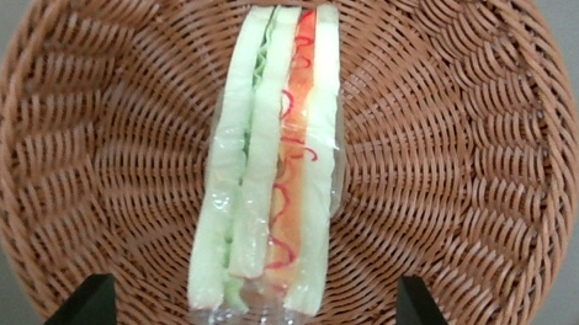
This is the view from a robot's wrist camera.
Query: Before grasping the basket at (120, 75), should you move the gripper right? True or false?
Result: false
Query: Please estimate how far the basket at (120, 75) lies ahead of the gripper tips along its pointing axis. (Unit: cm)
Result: ~11.8 centimeters
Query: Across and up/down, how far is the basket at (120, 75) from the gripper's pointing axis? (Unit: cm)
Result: left: 8.6 centimeters; up: 6.5 centimeters
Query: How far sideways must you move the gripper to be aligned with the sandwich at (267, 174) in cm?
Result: right: 0.2 centimeters
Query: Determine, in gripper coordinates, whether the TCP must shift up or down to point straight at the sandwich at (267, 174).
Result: up
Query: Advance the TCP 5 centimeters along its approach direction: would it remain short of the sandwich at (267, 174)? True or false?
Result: false
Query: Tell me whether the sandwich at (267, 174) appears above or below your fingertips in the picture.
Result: above
